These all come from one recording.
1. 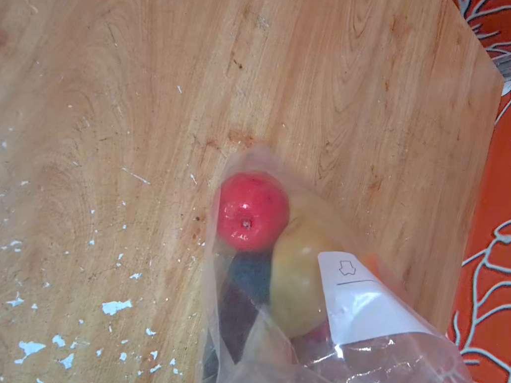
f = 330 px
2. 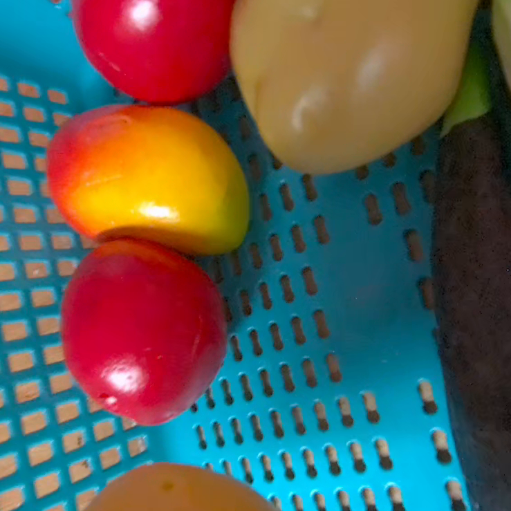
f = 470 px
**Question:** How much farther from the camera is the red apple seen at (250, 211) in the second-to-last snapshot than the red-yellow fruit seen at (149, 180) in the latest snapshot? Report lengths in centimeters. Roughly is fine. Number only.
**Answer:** 11

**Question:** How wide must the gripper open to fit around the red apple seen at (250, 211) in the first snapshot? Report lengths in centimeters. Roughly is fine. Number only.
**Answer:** 6

